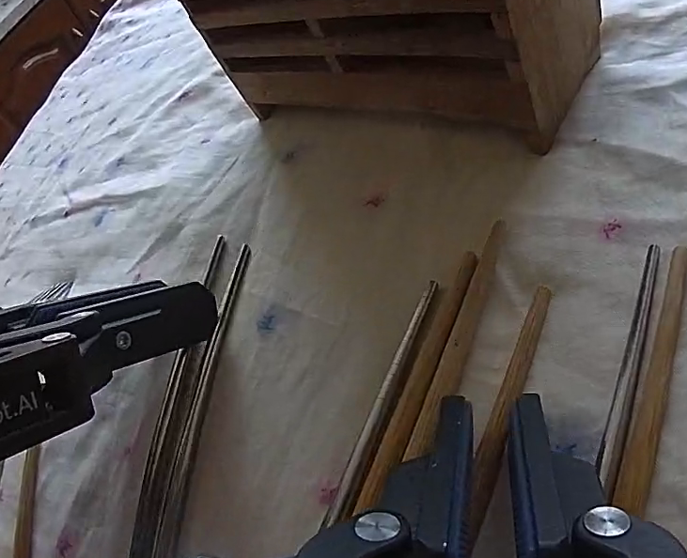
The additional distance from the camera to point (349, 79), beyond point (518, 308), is 5.4 cm.
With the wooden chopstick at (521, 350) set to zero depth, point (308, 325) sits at 3.6 cm.
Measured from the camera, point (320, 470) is 14.0 cm away.
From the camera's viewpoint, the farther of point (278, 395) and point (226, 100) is point (226, 100).
